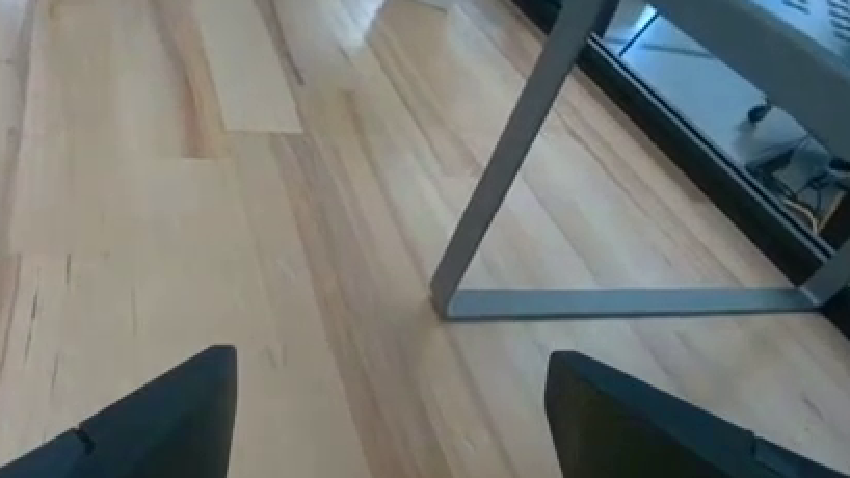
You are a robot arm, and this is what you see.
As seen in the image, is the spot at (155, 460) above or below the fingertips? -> In the image, the spot at (155, 460) is below the fingertips.
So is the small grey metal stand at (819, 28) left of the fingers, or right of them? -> My answer: right.
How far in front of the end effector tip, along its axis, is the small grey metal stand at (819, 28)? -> Still 2.0 in.
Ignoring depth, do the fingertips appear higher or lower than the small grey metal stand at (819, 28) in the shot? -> The fingertips are lower in the shot.
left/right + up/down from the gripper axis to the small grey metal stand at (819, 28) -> Move 3.4 in right and 2.0 in up.
